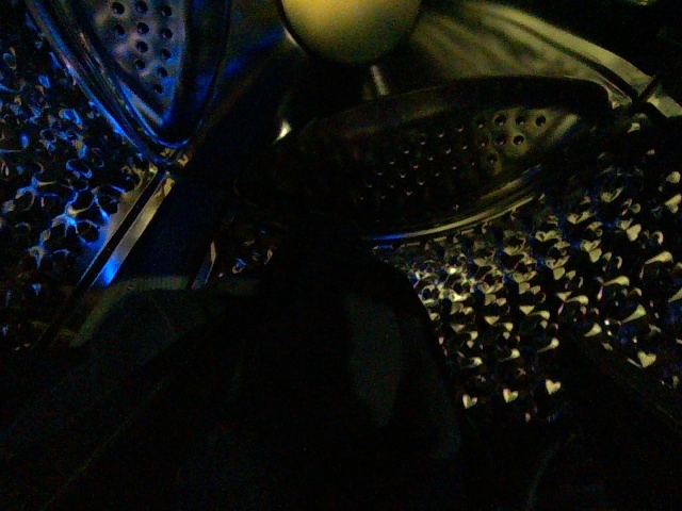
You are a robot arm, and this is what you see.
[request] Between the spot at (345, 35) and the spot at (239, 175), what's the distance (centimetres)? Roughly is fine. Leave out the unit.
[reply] 18
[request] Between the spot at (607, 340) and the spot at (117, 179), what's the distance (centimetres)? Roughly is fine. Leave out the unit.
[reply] 41
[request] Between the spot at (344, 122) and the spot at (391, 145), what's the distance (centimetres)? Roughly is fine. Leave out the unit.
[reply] 5
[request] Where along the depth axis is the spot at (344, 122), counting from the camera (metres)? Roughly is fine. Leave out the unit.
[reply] 0.39
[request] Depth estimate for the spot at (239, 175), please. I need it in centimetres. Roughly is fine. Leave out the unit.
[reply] 44
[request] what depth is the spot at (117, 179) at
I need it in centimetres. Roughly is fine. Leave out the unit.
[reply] 38
